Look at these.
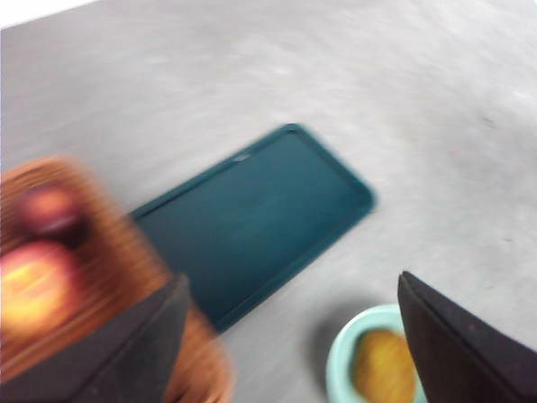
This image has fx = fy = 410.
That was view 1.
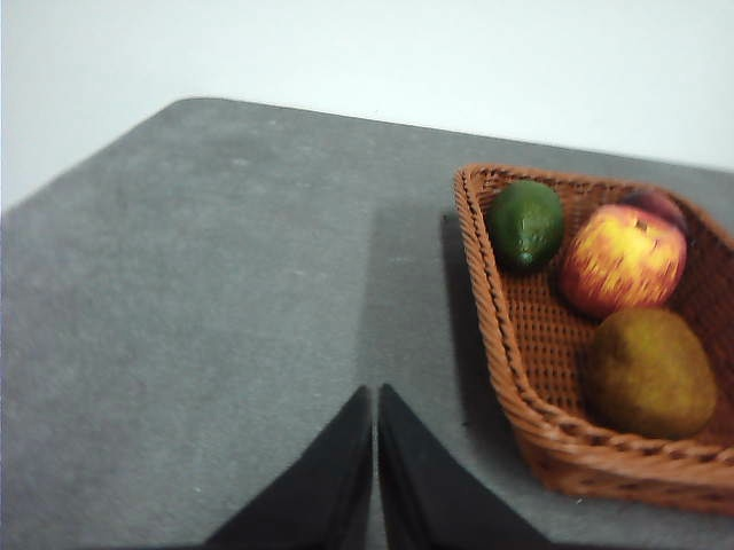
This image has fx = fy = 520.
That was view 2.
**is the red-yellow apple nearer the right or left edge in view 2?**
right

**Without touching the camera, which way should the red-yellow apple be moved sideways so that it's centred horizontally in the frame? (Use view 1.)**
right

